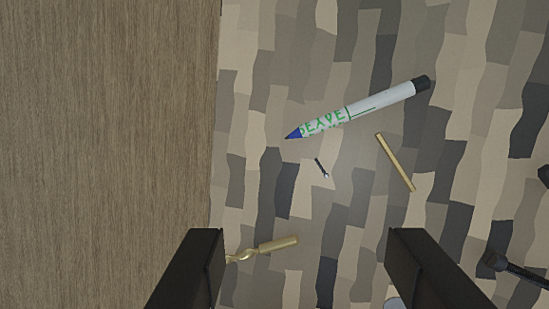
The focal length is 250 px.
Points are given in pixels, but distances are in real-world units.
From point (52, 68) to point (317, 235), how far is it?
5.362ft

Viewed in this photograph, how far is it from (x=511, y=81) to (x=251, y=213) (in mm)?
231

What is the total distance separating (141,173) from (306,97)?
4.217 ft

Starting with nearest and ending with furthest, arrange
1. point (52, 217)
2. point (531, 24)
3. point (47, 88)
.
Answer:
point (531, 24), point (47, 88), point (52, 217)

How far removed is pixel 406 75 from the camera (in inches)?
7.72

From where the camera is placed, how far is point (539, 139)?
189 millimetres

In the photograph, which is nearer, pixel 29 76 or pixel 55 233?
pixel 29 76

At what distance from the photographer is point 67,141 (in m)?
1.314

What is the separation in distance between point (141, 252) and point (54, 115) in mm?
855

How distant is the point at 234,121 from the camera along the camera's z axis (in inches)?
8.82

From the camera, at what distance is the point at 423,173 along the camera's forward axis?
0.206 metres

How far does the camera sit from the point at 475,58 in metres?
0.187

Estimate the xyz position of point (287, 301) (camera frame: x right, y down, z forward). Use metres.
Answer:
(0.012, 0.144, 0.246)

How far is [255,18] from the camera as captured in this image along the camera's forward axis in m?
0.207

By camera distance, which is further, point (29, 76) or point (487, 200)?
point (29, 76)

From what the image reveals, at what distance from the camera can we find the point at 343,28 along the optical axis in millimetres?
197

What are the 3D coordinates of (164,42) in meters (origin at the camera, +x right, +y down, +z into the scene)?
(-0.505, -0.516, 1.143)
